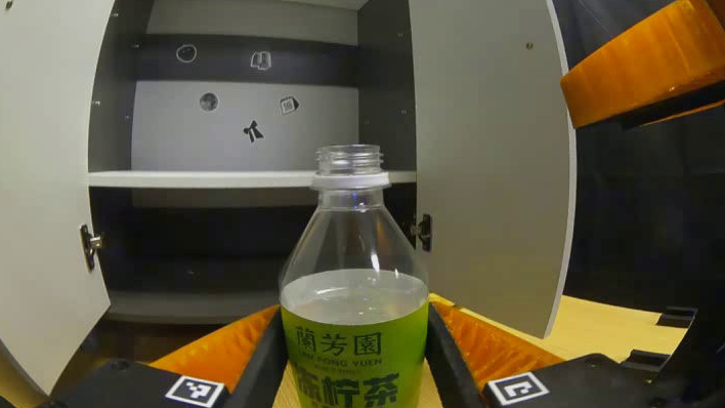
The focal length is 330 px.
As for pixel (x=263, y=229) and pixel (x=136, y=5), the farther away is pixel (x=263, y=229).
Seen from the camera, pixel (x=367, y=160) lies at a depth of 11.8cm.
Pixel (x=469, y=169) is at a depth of 38.8cm.
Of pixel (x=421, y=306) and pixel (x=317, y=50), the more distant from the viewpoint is pixel (x=317, y=50).
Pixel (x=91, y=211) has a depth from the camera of 32.6cm.
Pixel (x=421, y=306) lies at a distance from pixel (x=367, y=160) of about 6.6cm.
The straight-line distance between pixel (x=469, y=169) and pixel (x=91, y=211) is 49.7cm.
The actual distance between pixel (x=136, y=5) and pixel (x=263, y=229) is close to 57.2cm.
